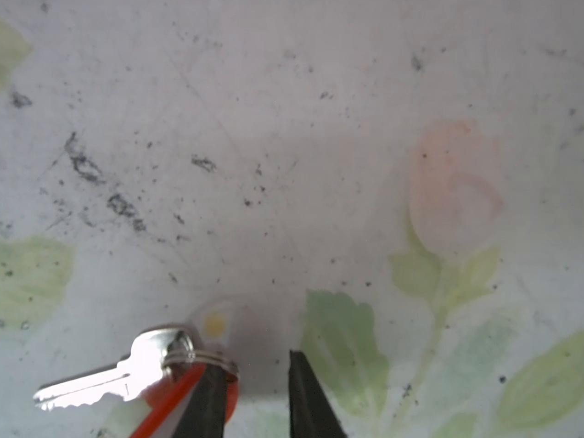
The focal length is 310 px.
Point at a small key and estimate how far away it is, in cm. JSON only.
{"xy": [123, 380], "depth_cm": 10.0}
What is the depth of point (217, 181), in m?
0.09
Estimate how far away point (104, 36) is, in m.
0.08
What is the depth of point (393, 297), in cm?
10.5
